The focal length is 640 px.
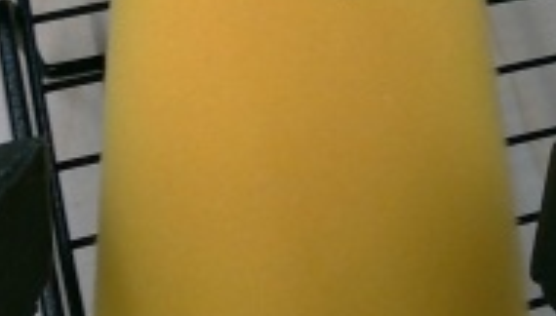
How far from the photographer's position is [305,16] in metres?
0.115

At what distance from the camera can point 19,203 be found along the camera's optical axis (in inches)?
3.10

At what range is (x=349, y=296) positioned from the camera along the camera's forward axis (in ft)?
0.337

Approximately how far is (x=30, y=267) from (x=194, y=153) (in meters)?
0.033

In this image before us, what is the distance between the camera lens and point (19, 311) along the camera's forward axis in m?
0.080

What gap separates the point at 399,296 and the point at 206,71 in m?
0.049

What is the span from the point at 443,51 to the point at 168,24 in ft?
0.164

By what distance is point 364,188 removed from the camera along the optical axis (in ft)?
0.355

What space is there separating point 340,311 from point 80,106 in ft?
0.333

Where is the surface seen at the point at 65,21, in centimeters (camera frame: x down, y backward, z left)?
(-3.9, -17.6, 6.1)

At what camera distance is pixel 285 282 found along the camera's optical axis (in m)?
0.102

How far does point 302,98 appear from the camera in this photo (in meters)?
0.111

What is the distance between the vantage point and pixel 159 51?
0.109 m

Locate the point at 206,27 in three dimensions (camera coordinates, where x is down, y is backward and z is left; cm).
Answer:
(-2.3, -11.1, 1.3)

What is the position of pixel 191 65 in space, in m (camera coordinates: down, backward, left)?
(-0.016, -0.109, 0.015)

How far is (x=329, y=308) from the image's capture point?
10.2cm

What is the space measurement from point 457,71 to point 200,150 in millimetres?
49

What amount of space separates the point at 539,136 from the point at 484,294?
0.097m
